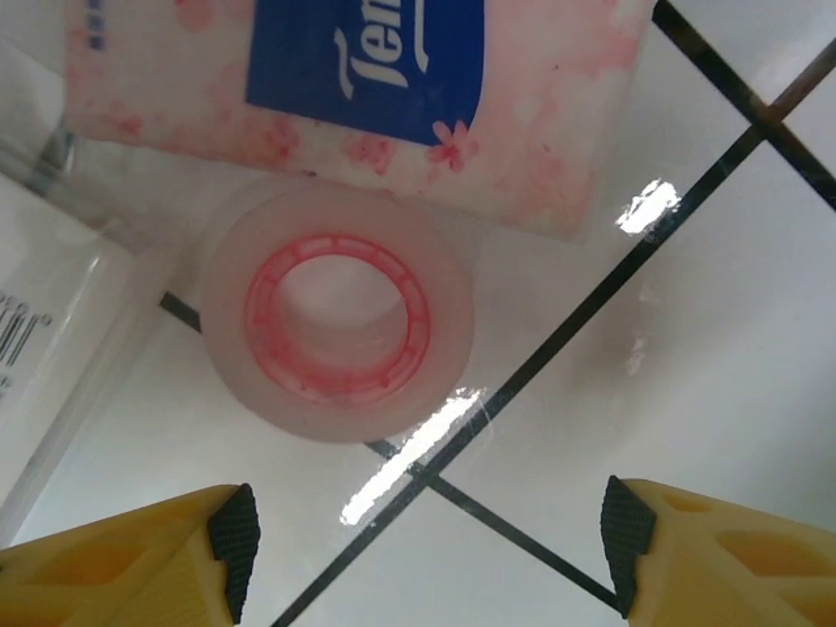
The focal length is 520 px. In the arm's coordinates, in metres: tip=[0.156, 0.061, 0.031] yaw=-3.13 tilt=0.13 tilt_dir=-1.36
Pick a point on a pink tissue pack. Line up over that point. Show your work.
Pink tissue pack: at (392, 92)
Spot straight below the gripper: (430, 435)
Offset right in the image ≈ -0.003 m
Offset up in the image ≈ 0.069 m
Image right, in the arm's axes = (cos(yaw), sin(yaw)) = (cos(-3.13), sin(-3.13)) = (-1.000, -0.012)
Image up, in the arm's axes = (-sin(yaw), cos(yaw)) = (0.012, -1.000)
Move = offset right × image right + offset up × image up = -0.003 × (-1.000, -0.012) + 0.069 × (0.012, -1.000) = (0.004, -0.069) m
New position = tip + move = (0.156, 0.061) + (0.004, -0.069) = (0.160, -0.008) m
Length of the move = √(0.004² + (-0.069)²) = 0.069 m
Already lined up (within 0.02 m)? 0.069 ≥ 0.02, so no
